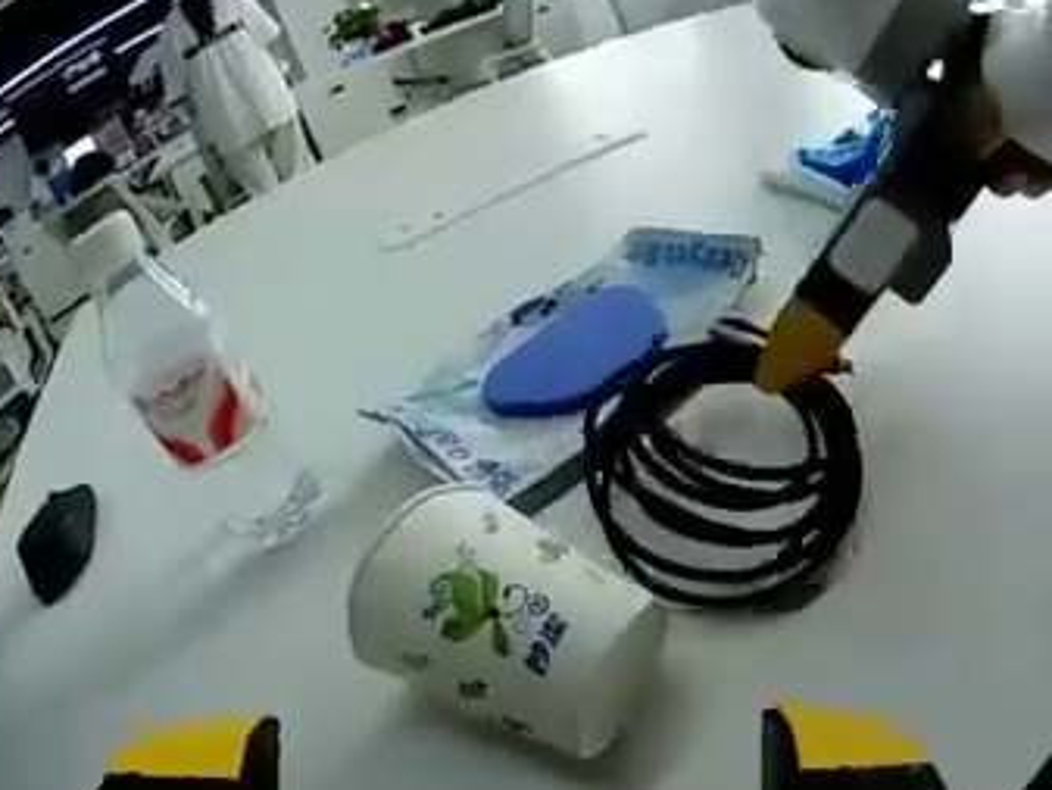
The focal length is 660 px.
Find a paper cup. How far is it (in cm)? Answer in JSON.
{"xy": [479, 607], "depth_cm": 17.9}
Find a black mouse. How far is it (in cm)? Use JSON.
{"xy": [54, 544], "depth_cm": 34.4}
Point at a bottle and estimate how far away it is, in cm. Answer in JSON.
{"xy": [201, 404], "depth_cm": 25.7}
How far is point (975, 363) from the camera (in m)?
0.25
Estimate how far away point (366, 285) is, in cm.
52.6
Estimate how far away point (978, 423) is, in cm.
23.1
